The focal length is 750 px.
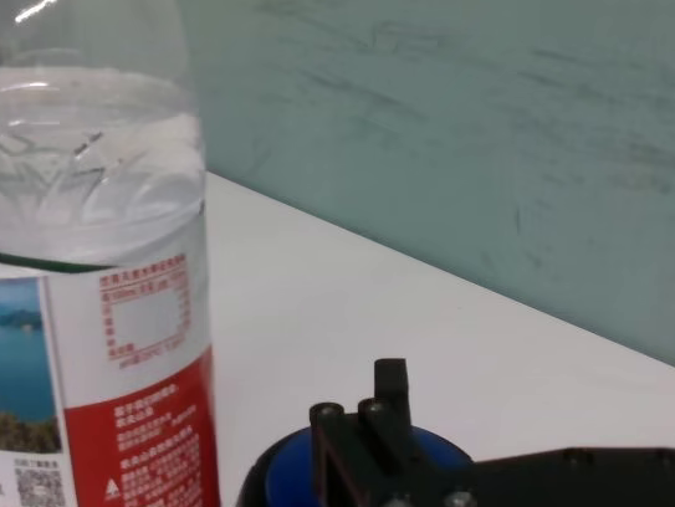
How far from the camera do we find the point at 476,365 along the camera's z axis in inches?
14.28

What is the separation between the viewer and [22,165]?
148mm

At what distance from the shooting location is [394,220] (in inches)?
19.88

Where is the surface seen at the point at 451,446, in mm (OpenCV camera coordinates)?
(37, 63, 242)

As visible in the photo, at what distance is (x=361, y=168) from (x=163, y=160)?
366 millimetres

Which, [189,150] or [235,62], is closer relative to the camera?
[189,150]

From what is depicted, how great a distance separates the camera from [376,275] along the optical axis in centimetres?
46.4

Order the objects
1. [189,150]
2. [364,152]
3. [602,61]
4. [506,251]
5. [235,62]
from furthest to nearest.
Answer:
1. [235,62]
2. [364,152]
3. [506,251]
4. [602,61]
5. [189,150]

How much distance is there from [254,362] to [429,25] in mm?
225

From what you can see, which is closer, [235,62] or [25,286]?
[25,286]

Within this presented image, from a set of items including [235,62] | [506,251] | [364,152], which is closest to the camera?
[506,251]

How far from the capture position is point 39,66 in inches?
5.83

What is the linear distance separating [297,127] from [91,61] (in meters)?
0.418

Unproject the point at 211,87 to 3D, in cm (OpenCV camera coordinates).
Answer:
(-10.5, -14.0, 64.3)

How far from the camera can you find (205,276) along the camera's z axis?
0.612 ft

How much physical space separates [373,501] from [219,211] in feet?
1.557

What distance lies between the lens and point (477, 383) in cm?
34.8

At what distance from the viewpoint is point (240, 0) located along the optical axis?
1.917 ft

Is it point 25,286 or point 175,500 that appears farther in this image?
point 175,500

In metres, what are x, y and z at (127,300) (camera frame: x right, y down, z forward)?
(-0.044, 0.010, 0.160)

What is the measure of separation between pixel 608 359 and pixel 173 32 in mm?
461

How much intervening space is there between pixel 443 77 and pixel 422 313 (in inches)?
5.56

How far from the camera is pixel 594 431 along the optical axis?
1.032 feet
